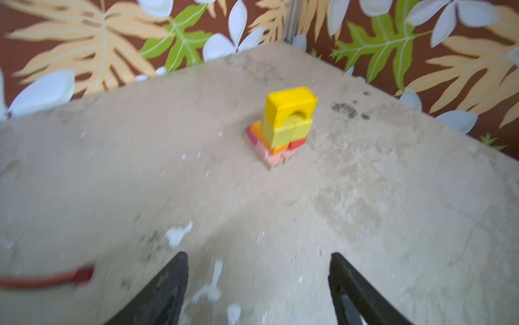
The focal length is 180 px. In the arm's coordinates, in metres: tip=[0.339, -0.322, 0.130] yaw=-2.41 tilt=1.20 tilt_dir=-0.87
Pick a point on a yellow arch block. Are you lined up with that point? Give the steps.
Yellow arch block: at (290, 106)
Spot straight below the gripper: (246, 299)
Error right in the image: about 0.041 m
Error up in the image: about 0.158 m
Image right, in the arm's axes = (cos(yaw), sin(yaw)) = (cos(-2.41), sin(-2.41)) = (-0.744, -0.668)
Image up, in the arm's axes = (-sin(yaw), cos(yaw)) = (0.668, -0.744)
Move = error right * image right + error up * image up = 0.041 * (-0.744, -0.668) + 0.158 * (0.668, -0.744) = (0.075, -0.145) m
Target = tip + move = (0.339, -0.322) + (0.075, -0.145) = (0.414, -0.467) m
Distance to move = sqrt(0.075^2 + (-0.145)^2) = 0.163 m
Lined up (within 0.02 m)? 0.163 >= 0.02, so no
